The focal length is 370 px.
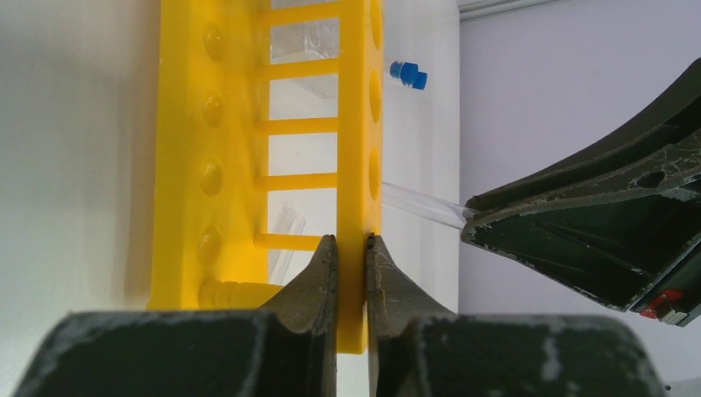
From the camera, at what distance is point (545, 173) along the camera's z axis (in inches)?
7.09

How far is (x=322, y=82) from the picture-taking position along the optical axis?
0.306m

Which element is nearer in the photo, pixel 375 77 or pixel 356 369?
pixel 375 77

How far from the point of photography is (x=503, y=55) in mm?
853

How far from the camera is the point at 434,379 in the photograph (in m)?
0.030

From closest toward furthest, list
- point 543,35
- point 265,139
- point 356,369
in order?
1. point 265,139
2. point 356,369
3. point 543,35

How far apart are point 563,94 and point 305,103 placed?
2.361 ft

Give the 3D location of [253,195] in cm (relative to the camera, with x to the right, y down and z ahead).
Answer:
(-5.4, -0.2, 20.9)

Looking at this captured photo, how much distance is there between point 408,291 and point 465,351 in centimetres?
5.8

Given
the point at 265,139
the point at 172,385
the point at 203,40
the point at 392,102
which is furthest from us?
the point at 392,102

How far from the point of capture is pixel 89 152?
149mm

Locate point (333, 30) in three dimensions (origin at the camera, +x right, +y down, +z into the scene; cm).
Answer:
(-1.4, -13.6, 30.2)

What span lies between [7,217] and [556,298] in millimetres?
864

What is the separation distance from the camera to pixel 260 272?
0.216m

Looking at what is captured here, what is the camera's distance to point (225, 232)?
18.3cm

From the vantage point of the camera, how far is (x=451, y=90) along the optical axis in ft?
2.520

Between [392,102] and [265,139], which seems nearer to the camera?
[265,139]

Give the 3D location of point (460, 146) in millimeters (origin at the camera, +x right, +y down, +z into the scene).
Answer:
(261, -125, 878)

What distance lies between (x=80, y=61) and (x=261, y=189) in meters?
0.099

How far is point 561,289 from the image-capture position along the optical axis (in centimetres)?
76.2

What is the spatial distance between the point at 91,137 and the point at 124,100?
0.022 metres

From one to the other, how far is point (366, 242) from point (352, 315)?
26 millimetres

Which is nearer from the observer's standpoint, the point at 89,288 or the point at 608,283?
the point at 89,288
